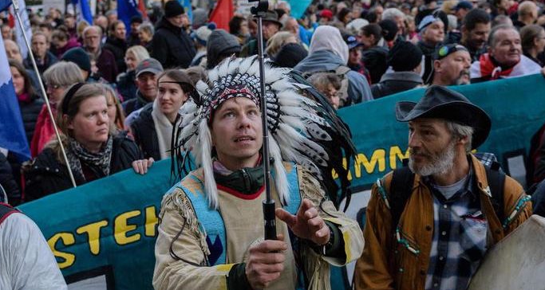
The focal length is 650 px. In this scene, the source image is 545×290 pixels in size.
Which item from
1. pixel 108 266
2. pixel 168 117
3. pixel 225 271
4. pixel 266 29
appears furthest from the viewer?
pixel 266 29

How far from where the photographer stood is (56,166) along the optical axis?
142 inches

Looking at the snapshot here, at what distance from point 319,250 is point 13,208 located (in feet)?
3.73

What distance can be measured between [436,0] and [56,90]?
19165 millimetres

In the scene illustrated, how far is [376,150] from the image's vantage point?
401cm

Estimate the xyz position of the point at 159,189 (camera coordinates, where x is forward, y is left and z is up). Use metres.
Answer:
(3.28, 0.57, -0.23)

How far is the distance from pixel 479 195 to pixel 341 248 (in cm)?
68

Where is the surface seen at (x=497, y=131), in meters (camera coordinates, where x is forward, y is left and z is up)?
(4.72, -1.63, 0.10)

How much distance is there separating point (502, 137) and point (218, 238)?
10.1 ft

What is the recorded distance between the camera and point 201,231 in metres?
2.28

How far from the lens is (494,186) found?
2.58 metres

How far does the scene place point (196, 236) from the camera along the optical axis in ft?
7.48

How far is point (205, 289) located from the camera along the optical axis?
81.9 inches

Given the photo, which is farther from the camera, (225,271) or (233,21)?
(233,21)

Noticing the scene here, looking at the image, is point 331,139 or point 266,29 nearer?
point 331,139

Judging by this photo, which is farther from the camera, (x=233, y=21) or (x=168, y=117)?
(x=233, y=21)

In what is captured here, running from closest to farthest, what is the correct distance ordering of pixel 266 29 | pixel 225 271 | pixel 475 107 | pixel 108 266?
pixel 225 271
pixel 475 107
pixel 108 266
pixel 266 29

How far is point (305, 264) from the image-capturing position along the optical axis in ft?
7.96

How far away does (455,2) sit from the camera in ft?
53.5

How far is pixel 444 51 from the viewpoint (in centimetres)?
516

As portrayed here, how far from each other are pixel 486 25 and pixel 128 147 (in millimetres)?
4681

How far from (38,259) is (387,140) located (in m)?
2.39

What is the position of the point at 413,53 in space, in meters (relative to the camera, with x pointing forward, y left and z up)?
(5.82, -1.26, 0.82)
